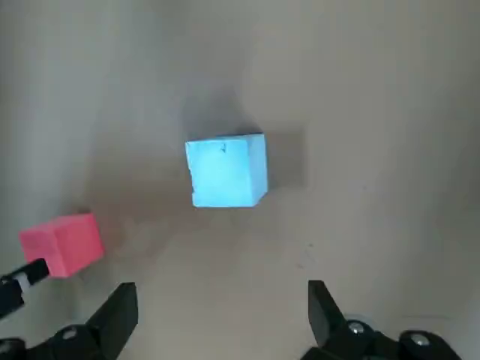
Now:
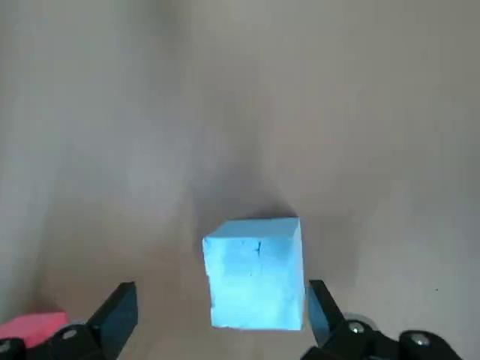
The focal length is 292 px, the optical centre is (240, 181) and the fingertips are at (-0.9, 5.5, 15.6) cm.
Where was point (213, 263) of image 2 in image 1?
[193, 160]
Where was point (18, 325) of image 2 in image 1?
[59, 222]
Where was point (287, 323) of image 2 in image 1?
[245, 202]
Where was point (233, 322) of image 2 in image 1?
[208, 202]
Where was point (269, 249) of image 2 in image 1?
[233, 149]
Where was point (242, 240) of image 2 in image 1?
[213, 143]
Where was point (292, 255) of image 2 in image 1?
[251, 155]
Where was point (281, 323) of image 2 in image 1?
[241, 202]
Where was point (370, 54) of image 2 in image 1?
out of view
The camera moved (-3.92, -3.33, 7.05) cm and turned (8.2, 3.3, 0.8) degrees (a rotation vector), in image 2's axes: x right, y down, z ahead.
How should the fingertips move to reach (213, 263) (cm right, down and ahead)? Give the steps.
In image 1: (193, 160)
Lens distortion: small
Corrected for the turn = (193, 160) rotated by (-8.2, -3.3, -0.8) degrees = (176, 203)
Disparity in y = 203 - 263 = -60 px
Pixels from centre = 203 - 181 = 22 px
Depth = (focal length × move down - pixels from centre × move ahead) / disparity = (292 × (-3.33) - 22 × 7.05) / (-60) = (-972.36 - 155.1) / (-60) = -1127.46 / (-60) = 18.8 cm
Right of the camera = (x - centre x) × depth / focal length = (213 - 240) × 18.8 / 292 = -1.7 cm
Down from the camera = (y - centre y) × depth / focal length = (263 - 181) × 18.8 / 292 = 5.3 cm
From the fingertips = (right, down, depth) - fingertips = (-1.7, 5.3, 18.8) - (-0.9, 5.5, 15.6) = (-0.8, -0.2, 3.2) cm
Is that point where the fingertips would close? no
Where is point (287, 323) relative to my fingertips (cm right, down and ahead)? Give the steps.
In image 1: (245, 202)
Lens distortion: small
Corrected for the turn = (245, 202) rotated by (-8.2, -3.3, -0.8) degrees = (229, 245)
Disparity in y = 245 - 323 = -78 px
Pixels from centre = 245 - 181 = 64 px
Depth = (focal length × move down - pixels from centre × move ahead) / disparity = (292 × (-3.33) - 64 × 7.05) / (-78) = (-972.36 - 451.2) / (-78) = -1423.56 / (-78) = 18.3 cm
Right of the camera ≈ 2.9 cm
Down from the camera ≈ 9.0 cm
From the fingertips = (right, down, depth) - fingertips = (2.9, 9.0, 18.3) - (-0.9, 5.5, 15.6) = (3.8, 3.5, 2.7) cm
Is that point where the fingertips would close? no
